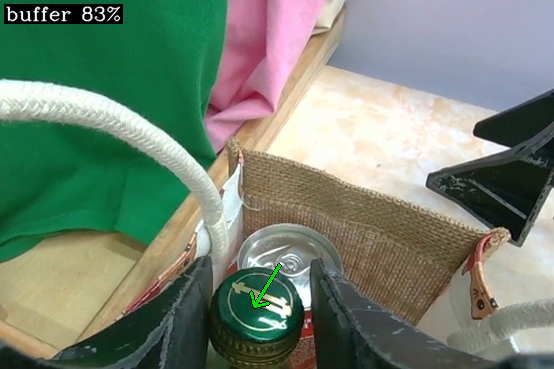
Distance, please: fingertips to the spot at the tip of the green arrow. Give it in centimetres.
2.7 centimeters.
